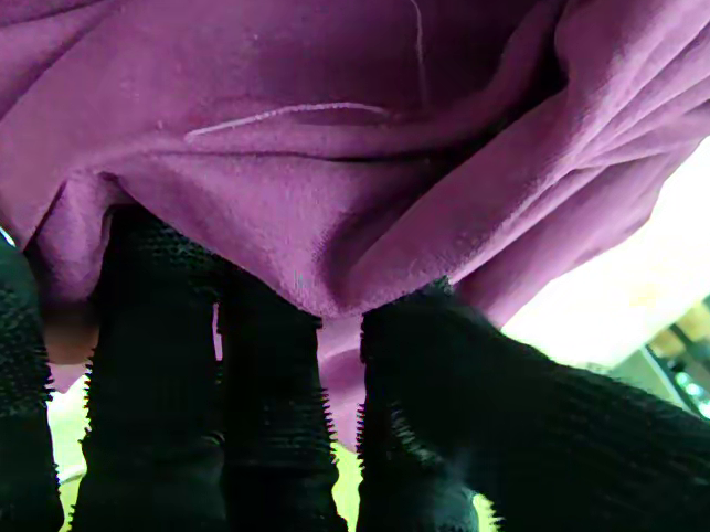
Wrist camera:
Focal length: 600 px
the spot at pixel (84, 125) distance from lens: 0.076 m
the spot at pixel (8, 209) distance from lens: 0.079 m
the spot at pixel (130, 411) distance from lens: 0.090 m
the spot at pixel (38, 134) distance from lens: 0.076 m
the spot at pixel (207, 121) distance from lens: 0.083 m
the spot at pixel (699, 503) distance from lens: 0.054 m
